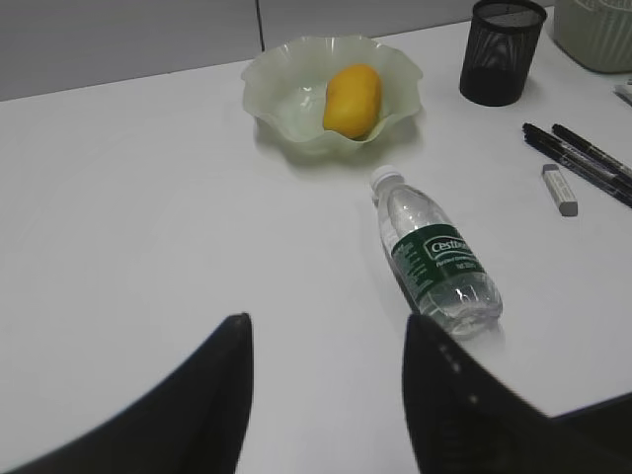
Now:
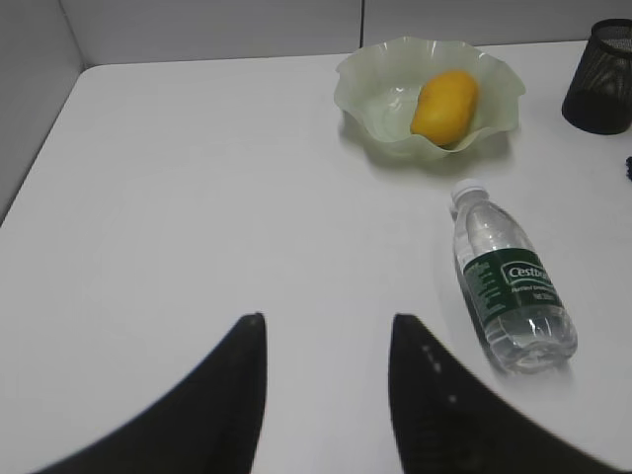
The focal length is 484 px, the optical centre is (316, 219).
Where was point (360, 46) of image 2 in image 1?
[263, 50]
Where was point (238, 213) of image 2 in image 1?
[162, 235]
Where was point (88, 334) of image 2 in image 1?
[17, 389]
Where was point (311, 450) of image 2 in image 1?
[271, 459]
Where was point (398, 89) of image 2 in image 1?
[305, 88]
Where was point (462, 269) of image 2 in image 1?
[390, 252]
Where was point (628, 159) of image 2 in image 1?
[524, 125]
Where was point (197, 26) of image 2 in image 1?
[90, 49]
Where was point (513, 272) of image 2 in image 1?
[435, 247]
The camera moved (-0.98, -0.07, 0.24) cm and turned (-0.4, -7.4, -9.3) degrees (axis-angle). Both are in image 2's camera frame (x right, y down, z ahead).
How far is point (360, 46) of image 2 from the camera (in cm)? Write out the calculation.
Same point in image 1: (263, 50)
Lens distortion: small
With the camera's turn undone = (263, 50) rotated by (0.4, 7.4, 9.3) degrees = (354, 45)
Shift in x = 354 - 360 = -6 px, too small to triangulate
Estimated depth ~ 69.7 cm
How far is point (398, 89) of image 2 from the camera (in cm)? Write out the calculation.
Same point in image 1: (305, 88)
Lens distortion: small
With the camera's turn undone = (305, 88) rotated by (0.4, 7.4, 9.3) degrees = (389, 88)
Shift in x = 389 - 398 = -9 px, too small to triangulate
Estimated depth ~ 61.7 cm
